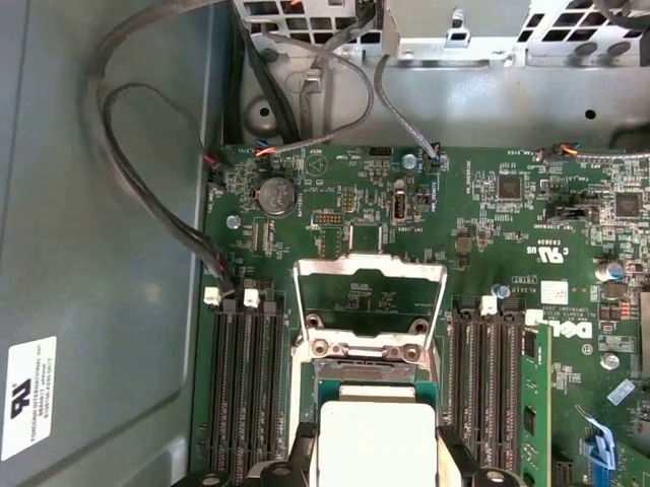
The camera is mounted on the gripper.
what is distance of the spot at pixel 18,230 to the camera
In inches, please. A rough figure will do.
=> 4 in
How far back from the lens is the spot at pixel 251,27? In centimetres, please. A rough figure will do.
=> 22 cm
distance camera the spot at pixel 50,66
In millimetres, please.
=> 115 mm
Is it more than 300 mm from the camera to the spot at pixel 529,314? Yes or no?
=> no
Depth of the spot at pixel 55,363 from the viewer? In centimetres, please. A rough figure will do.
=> 12 cm
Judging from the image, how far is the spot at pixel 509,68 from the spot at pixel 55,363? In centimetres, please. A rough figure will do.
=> 26 cm
